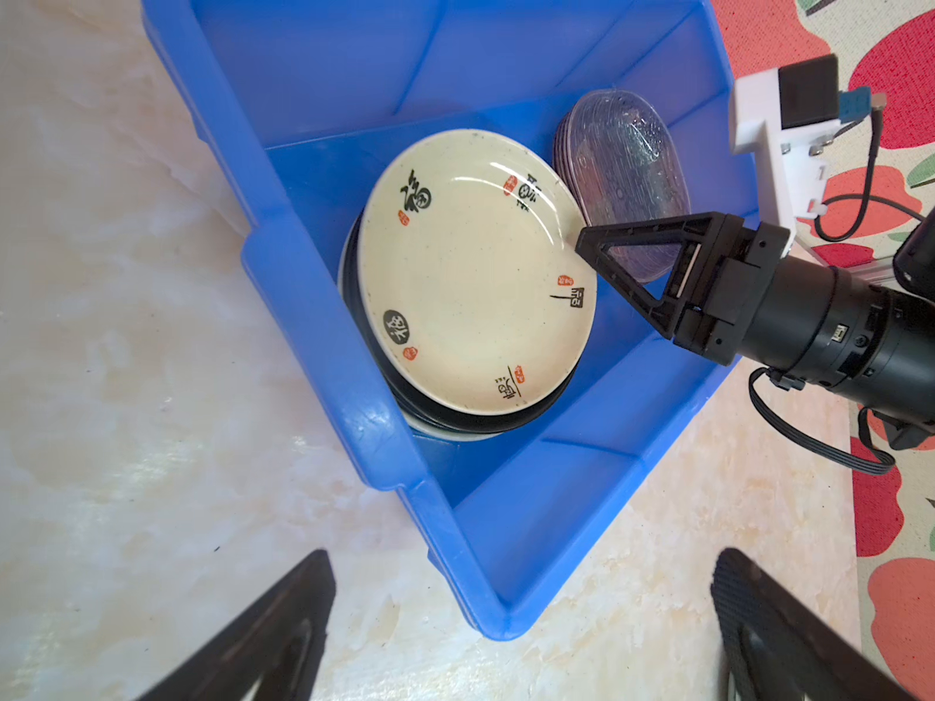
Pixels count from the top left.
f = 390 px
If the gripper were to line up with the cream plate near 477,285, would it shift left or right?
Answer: left
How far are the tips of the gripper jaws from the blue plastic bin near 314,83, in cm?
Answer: 20.2
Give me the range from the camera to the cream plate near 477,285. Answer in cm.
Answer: 24.0
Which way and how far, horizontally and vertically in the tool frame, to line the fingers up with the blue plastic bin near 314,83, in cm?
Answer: 9.2 to the left; 10.6 up
